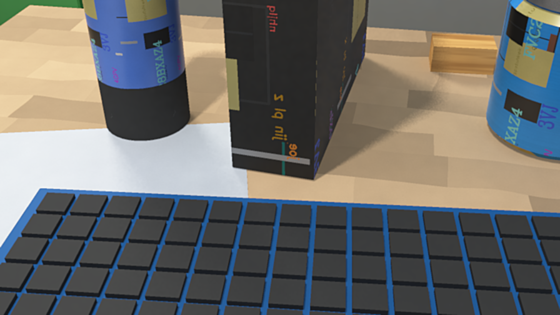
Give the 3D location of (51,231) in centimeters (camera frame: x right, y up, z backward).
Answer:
(-11.9, -3.8, -33.1)

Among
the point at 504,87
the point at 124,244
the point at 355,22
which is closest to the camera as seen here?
the point at 124,244

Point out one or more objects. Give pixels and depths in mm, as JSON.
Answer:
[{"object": "block", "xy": [462, 54], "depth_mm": 506}]

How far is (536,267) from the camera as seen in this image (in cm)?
30.6

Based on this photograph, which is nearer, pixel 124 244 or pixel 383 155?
pixel 124 244

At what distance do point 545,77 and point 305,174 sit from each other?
0.155 m

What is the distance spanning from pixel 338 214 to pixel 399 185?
6.7 centimetres

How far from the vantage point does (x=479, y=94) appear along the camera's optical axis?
1.592 feet

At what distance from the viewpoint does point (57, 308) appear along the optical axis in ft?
0.943

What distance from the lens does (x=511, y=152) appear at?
0.420 m

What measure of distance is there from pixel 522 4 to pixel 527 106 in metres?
0.062

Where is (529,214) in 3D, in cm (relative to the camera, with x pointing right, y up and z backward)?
(13.4, -3.1, -34.4)

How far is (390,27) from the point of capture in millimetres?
812

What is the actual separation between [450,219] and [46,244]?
0.688ft

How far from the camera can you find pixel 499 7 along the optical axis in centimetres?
77.2

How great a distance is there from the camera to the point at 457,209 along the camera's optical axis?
348 millimetres

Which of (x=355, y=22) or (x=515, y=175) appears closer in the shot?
(x=515, y=175)

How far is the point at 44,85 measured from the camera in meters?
0.505
